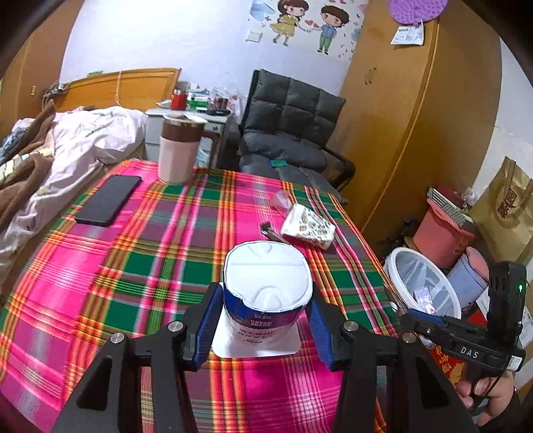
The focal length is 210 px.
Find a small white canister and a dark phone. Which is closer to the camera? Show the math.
Small white canister: at (267, 277), depth ≈ 9.9 cm
Dark phone: at (100, 209), depth ≈ 25.5 cm
Comparison: 9.9 < 25.5
Answer: small white canister
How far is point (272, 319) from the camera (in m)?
0.09
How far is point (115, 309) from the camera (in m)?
0.16
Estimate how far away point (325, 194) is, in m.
0.54
